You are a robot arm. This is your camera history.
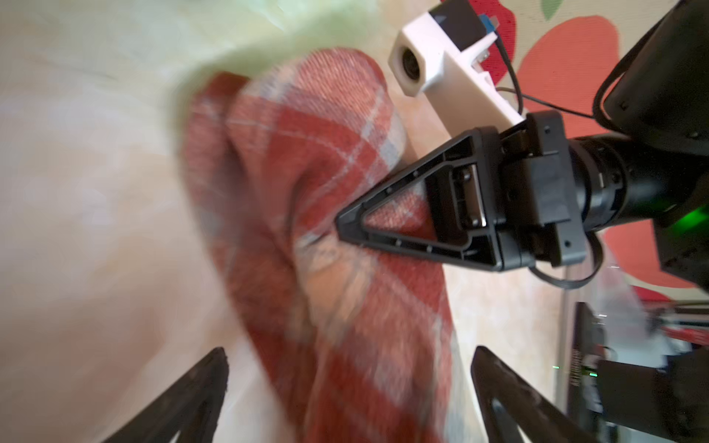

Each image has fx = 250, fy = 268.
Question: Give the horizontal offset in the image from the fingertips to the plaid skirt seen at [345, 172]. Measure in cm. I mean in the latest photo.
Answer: Roughly 0.3 cm to the left.

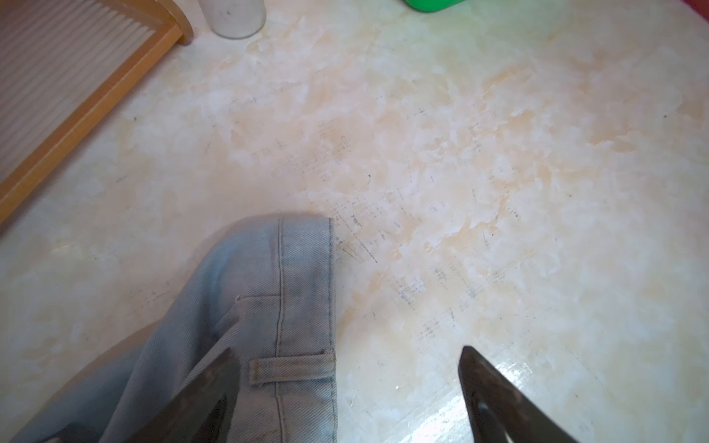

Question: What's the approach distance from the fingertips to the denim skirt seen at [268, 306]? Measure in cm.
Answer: Approximately 6.2 cm.

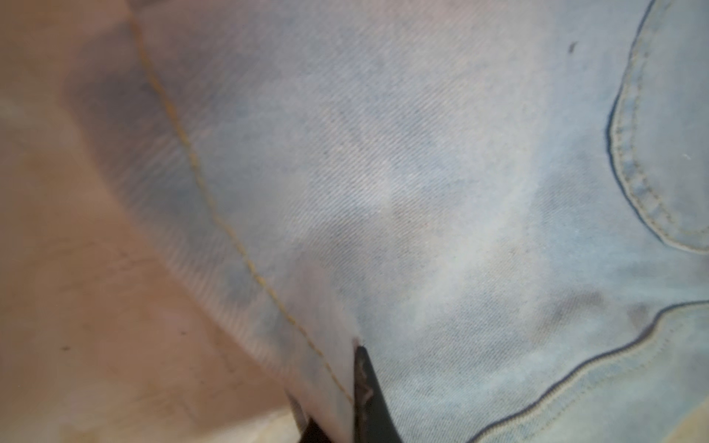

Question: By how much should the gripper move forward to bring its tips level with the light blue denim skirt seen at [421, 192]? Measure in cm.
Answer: Close to 1.7 cm.

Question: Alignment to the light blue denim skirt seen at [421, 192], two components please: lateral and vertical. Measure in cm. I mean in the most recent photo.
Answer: Move 2.4 cm to the right and 5.7 cm up.

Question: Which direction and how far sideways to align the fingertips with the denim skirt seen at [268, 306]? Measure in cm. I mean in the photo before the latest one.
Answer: My estimate is 5.6 cm to the left.

